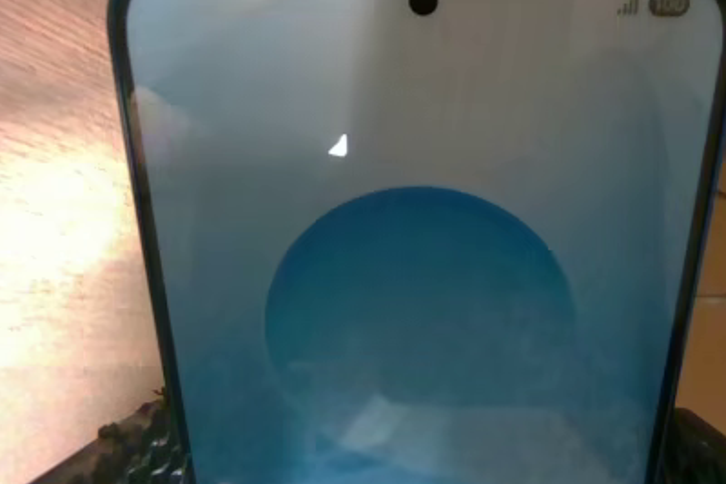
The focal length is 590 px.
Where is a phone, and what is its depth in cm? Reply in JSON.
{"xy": [425, 122], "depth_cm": 7.5}
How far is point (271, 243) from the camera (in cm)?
8.1
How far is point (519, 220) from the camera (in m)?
0.079
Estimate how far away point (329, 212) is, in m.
0.080
